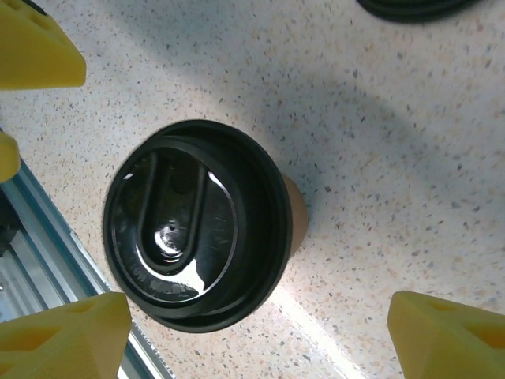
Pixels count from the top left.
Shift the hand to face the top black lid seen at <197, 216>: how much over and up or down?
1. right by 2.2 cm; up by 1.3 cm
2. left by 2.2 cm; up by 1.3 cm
2.
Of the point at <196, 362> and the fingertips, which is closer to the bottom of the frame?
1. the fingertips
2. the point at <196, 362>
2.
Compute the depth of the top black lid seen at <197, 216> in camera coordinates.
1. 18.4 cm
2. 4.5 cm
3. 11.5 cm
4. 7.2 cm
3.
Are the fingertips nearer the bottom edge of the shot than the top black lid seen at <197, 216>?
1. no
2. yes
2.
